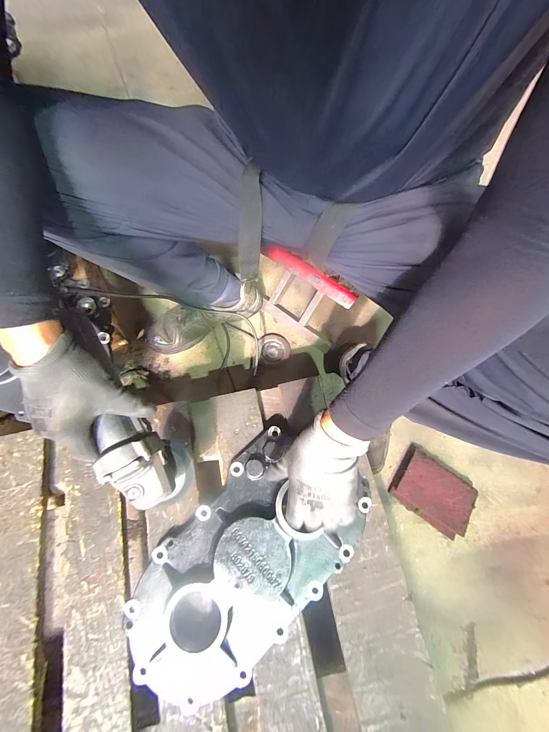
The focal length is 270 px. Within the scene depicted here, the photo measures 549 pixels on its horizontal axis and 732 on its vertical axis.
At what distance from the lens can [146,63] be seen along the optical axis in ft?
3.248

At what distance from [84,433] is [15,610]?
342 millimetres

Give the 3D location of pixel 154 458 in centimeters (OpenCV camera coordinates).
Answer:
(-14.9, 11.5, 34.1)

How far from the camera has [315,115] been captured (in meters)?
0.205

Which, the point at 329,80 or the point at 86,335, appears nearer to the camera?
the point at 329,80

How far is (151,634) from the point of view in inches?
14.99

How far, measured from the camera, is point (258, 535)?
0.409 meters

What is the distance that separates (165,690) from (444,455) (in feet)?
2.085

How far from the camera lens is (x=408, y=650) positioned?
397 millimetres

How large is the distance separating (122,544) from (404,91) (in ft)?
2.006

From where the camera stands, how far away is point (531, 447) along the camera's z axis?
0.274 m

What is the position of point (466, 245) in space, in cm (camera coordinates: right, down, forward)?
(14.6, -9.2, 20.9)

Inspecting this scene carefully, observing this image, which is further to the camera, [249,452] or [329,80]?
[249,452]

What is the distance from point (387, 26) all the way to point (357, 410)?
26.8 cm

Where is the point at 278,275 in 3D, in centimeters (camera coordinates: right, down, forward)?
(1.1, -24.2, 73.0)

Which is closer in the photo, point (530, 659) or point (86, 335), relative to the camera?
point (86, 335)

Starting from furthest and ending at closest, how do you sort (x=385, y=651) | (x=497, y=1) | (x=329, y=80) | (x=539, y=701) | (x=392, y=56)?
(x=539, y=701) > (x=385, y=651) > (x=329, y=80) > (x=392, y=56) > (x=497, y=1)

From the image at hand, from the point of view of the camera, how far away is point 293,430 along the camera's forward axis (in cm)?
48.8

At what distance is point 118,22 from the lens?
102.6cm

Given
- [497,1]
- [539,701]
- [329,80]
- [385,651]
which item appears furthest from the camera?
[539,701]

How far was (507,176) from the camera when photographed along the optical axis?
17.7cm

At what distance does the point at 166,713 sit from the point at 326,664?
0.227 metres

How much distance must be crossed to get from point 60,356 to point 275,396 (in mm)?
346
